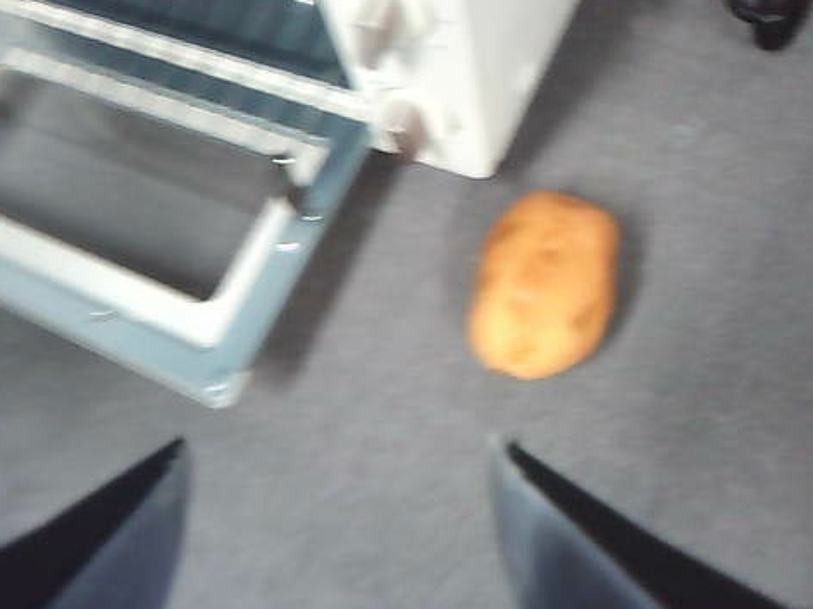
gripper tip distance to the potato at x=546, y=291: 22.2 cm
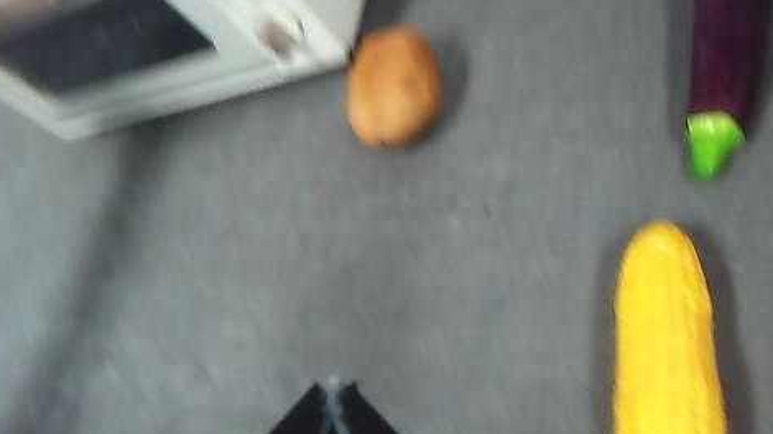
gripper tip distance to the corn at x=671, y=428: 23.8 cm
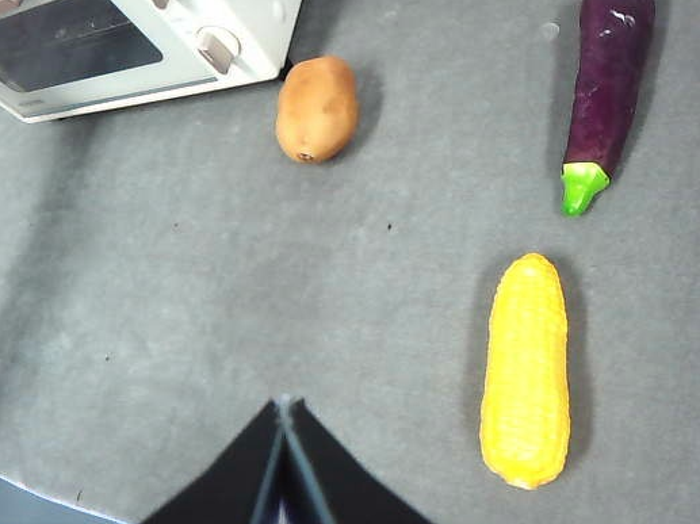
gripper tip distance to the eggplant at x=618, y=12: 37.2 cm
